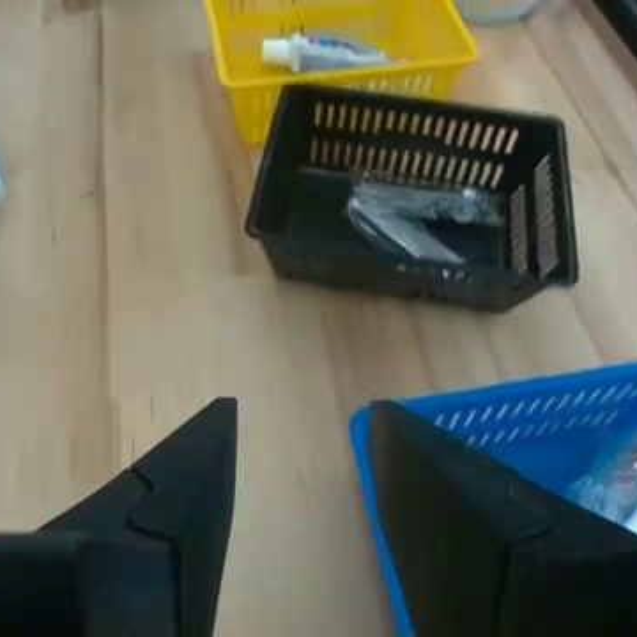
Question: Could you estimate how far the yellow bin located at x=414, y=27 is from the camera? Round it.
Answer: Approximately 39 centimeters

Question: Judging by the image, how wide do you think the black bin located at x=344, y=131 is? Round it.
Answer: Approximately 15 centimeters

